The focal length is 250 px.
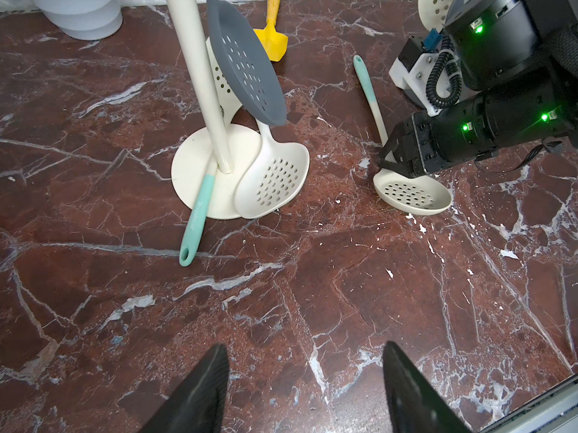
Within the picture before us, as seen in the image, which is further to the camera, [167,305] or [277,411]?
[167,305]

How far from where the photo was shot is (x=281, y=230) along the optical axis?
0.328m

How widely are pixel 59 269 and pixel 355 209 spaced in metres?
0.354

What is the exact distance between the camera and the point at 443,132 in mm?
259

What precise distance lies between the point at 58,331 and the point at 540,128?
480mm

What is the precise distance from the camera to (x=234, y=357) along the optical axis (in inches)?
10.78

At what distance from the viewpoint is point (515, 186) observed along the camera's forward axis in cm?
38.5

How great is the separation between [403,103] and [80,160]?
0.491 metres

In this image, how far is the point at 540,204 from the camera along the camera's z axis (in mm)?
377

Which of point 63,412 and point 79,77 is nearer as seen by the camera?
point 63,412

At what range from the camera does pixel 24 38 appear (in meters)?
0.401

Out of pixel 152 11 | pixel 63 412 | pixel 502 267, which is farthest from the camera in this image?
pixel 152 11

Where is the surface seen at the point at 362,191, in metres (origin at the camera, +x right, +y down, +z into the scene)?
(0.108, -0.034, 0.357)

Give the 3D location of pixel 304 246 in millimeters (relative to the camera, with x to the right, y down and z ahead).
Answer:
(22, 37, 322)

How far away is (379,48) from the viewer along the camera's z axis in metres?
0.471

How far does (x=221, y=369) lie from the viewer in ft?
0.266

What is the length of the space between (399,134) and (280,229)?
190mm

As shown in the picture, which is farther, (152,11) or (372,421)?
(152,11)

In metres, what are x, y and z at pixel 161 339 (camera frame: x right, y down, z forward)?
(-0.133, 0.122, 0.275)

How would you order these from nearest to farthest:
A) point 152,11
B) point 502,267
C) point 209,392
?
1. point 209,392
2. point 502,267
3. point 152,11

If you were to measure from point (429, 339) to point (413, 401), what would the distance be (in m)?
0.283

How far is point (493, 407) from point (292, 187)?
334 millimetres

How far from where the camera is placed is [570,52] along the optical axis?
0.508 feet
